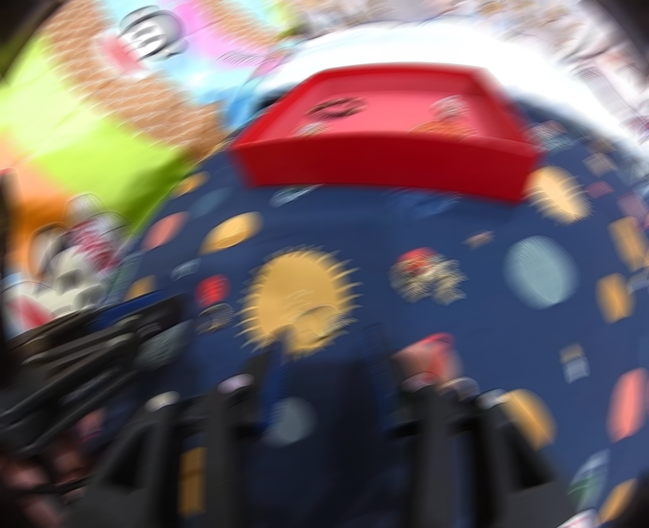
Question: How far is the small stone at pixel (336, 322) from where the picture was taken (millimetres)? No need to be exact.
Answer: About 136 mm.

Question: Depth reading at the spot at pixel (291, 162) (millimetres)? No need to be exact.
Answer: About 185 mm.

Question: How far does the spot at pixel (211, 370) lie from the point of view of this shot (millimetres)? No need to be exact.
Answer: About 137 mm.

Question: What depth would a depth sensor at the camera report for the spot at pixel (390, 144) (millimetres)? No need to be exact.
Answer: About 145 mm.

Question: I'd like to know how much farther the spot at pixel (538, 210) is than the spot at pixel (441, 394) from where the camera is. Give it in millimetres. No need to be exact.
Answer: About 69 mm.

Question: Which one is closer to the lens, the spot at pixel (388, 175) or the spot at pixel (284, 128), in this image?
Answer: The spot at pixel (388, 175).

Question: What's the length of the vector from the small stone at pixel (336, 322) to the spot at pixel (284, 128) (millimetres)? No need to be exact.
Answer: About 230 mm.

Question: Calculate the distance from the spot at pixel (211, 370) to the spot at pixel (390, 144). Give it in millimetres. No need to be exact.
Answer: About 183 mm.

